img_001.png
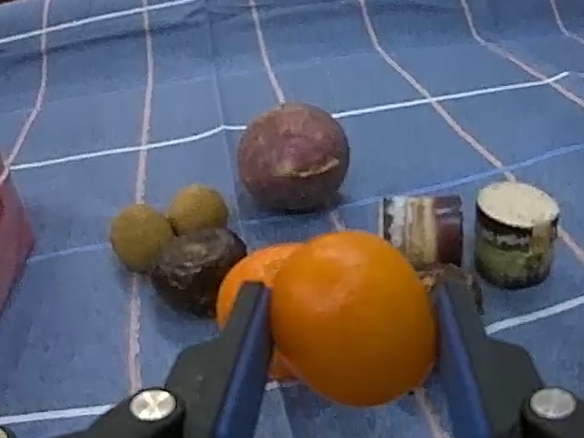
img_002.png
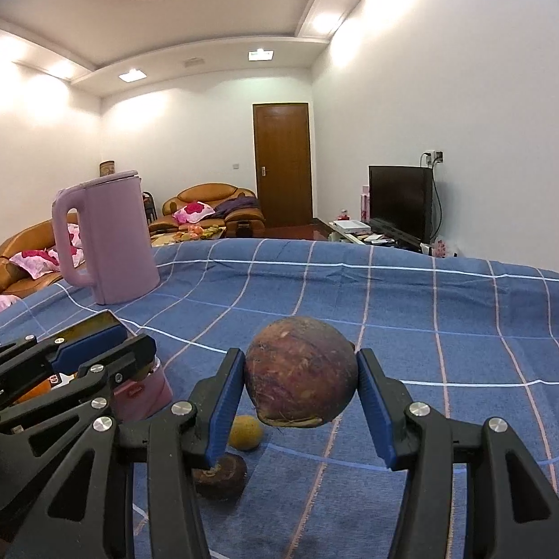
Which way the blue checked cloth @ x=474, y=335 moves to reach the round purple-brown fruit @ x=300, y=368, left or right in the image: left.
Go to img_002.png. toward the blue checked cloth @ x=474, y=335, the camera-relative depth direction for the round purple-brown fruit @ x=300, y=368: farther
